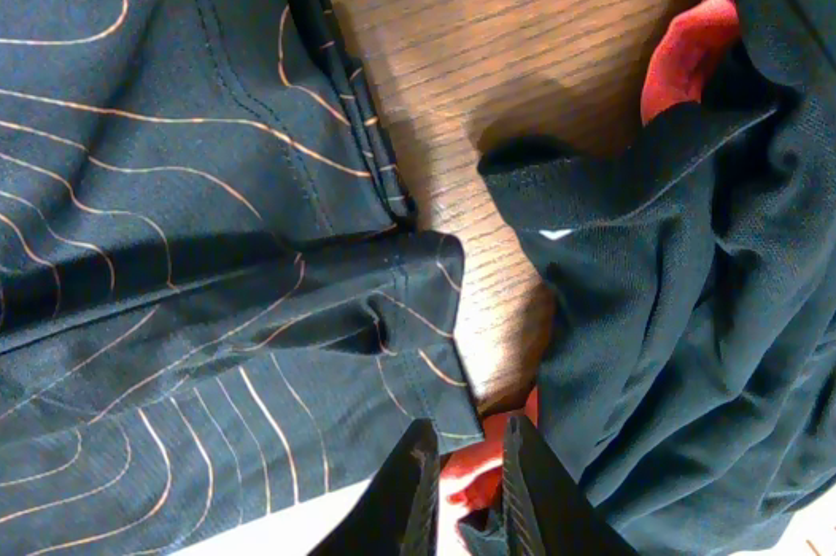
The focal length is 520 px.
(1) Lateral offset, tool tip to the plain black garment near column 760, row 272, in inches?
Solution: From here, 3.4 in to the right.
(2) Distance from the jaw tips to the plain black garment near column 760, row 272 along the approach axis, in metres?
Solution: It's 0.067 m.
